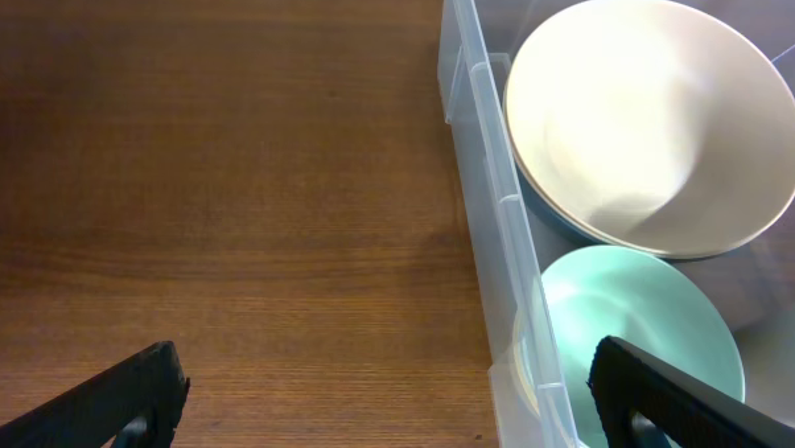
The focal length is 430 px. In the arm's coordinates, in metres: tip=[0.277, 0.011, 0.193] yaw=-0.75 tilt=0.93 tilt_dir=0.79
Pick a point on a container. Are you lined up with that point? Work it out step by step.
Container: pixel (753, 282)
Where the gripper would land if lowered vertically: (375, 407)
Error right in the image ≈ 0.292 m
Error up in the image ≈ 0.092 m
Image right, in the arm's axes = (cos(yaw), sin(yaw)) = (cos(-0.75), sin(-0.75)) = (0.732, -0.682)
Image up, in the arm's axes = (-sin(yaw), cos(yaw)) = (0.682, 0.732)
Move = error right × image right + error up × image up = 0.292 × (0.732, -0.682) + 0.092 × (0.682, 0.732) = (0.276, -0.132) m
Goal = tip + move = (0.277, 0.011) + (0.276, -0.132) = (0.553, -0.121) m
Distance to move = √(0.276² + (-0.132)²) = 0.306 m
Lined up (within 0.02 m)? 0.306 ≥ 0.02, so no
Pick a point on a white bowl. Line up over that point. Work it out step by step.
White bowl: pixel (653, 116)
Where the gripper would land if lowered vertically: (375, 407)
Error right in the image ≈ 0.221 m
Error up in the image ≈ 0.216 m
Image right, in the arm's axes = (cos(yaw), sin(yaw)) = (cos(-0.75), sin(-0.75)) = (0.732, -0.682)
Image up, in the arm's axes = (-sin(yaw), cos(yaw)) = (0.682, 0.732)
Move = error right × image right + error up × image up = 0.221 × (0.732, -0.682) + 0.216 × (0.682, 0.732) = (0.309, 0.007) m
Goal = tip + move = (0.277, 0.011) + (0.309, 0.007) = (0.586, 0.018) m
Distance to move = √(0.309² + 0.007²) = 0.309 m
Lined up to begin with (within 0.02 m)? 0.309 ≥ 0.02, so no
